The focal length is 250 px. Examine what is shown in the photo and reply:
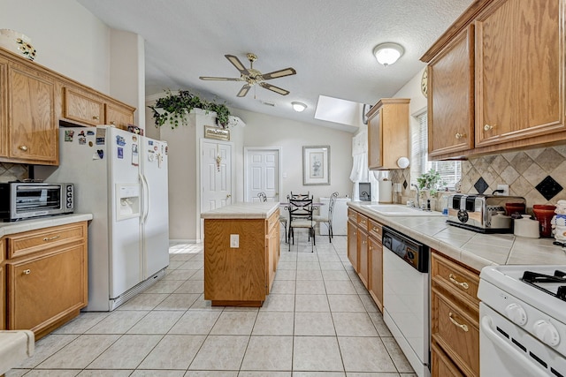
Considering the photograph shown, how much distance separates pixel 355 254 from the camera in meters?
3.01

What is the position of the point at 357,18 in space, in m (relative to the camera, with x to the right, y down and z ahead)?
(0.61, -1.39, 2.08)

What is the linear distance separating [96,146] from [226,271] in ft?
5.36

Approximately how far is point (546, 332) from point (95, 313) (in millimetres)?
2983

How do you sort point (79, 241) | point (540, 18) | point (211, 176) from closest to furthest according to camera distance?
point (540, 18) → point (79, 241) → point (211, 176)

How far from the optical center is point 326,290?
2775mm

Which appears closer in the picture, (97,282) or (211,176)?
(97,282)

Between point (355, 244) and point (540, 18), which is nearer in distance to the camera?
point (540, 18)

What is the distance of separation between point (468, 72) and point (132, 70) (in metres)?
3.73

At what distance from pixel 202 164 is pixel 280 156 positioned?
1.97 m

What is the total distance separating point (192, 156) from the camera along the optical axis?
4.88 metres

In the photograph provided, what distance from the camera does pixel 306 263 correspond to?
3680 millimetres

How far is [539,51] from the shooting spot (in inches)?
41.9

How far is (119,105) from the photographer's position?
3051 millimetres

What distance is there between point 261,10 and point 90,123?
2.03m

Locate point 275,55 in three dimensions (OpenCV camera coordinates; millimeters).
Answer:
(-91, -1617, 3074)

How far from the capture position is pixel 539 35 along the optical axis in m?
1.06

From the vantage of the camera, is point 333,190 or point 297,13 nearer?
point 297,13

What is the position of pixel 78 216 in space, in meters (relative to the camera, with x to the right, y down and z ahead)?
(-1.75, 0.24, 2.17)

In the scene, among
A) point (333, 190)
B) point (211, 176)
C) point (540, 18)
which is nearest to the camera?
point (540, 18)

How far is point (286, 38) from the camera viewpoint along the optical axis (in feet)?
8.63

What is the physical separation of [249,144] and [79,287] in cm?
461

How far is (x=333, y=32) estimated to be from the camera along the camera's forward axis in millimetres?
2324
